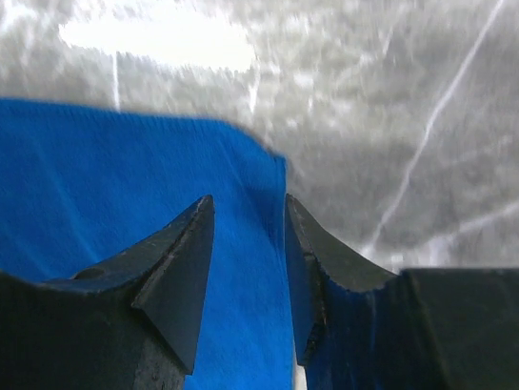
- remaining end effector advance to the blue towel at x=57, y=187, in cm?
- Around 3 centimetres.
- What lateral correction lines the TCP up with the blue towel, in cm?
- Left by 10 centimetres.
